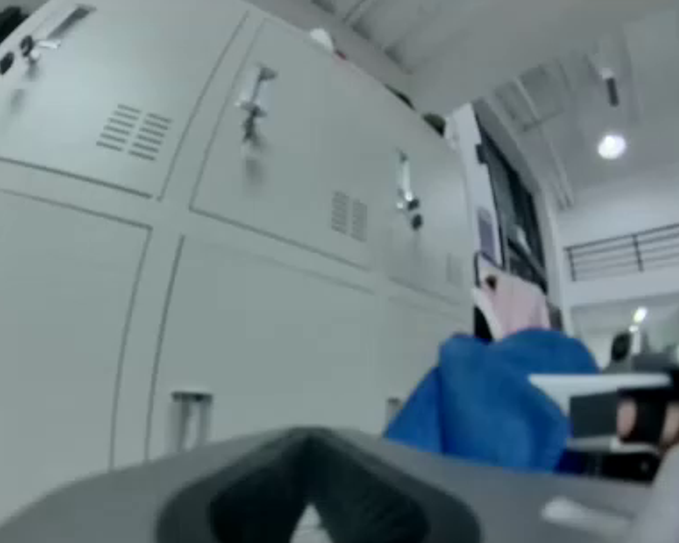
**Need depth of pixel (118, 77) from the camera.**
21.6 centimetres

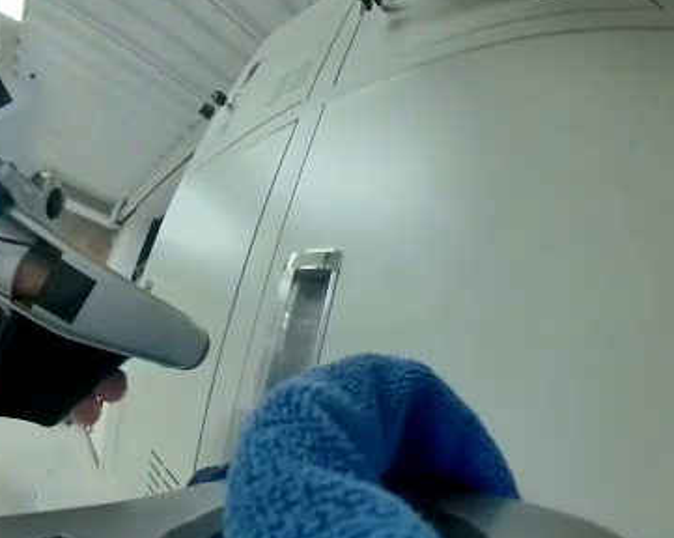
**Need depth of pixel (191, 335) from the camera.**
12.4 centimetres

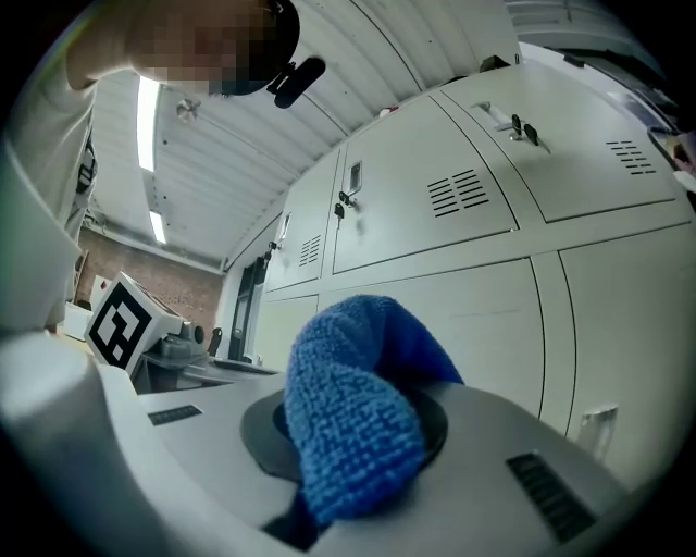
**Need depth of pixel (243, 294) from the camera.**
312.6 centimetres

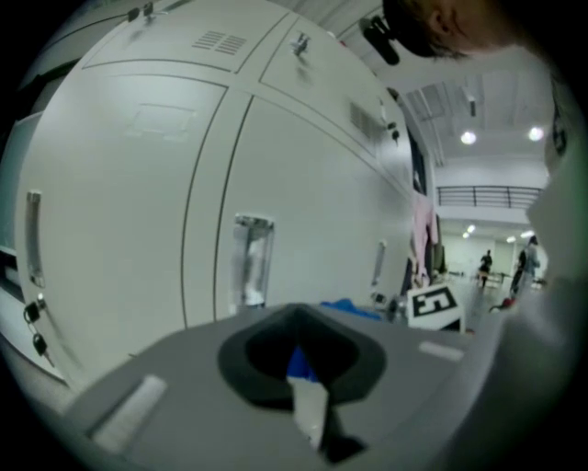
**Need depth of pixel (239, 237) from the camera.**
13.2 centimetres

